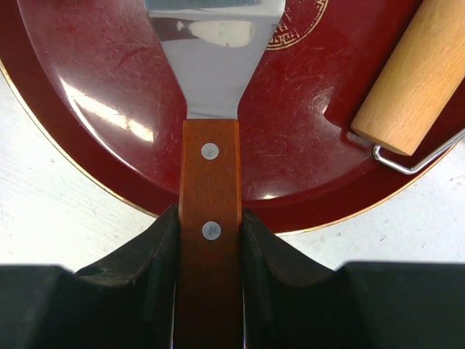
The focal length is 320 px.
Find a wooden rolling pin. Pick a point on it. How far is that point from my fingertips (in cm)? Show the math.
Where the fingertips would meet: pixel (209, 212), depth ≈ 14.9 cm
Wooden rolling pin: pixel (452, 28), depth ≈ 16.3 cm
Forward = object depth − fingertip depth = 16.3 − 14.9 = 1.4 cm
Right of the fingertips ≈ 12.7 cm
Down from the fingertips ≈ -9.4 cm
Total distance = √(forward² + right² + down²) = √(1.4² + 12.7² + (-9.4)²) = 15.9 cm
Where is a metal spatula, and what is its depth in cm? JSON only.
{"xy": [214, 33], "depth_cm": 13.0}
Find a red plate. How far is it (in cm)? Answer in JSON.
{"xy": [82, 59], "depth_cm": 18.6}
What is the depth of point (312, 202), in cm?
22.4
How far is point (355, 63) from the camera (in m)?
0.200
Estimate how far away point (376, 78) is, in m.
0.204
